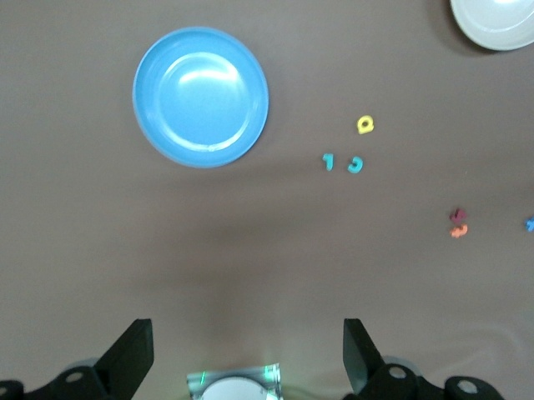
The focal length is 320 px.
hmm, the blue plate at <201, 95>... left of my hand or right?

Left.

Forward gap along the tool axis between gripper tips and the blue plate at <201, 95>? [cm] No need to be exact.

35 cm.

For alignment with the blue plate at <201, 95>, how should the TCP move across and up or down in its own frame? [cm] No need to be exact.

Left 9 cm, then up 20 cm.

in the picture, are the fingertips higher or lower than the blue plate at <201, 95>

Lower.

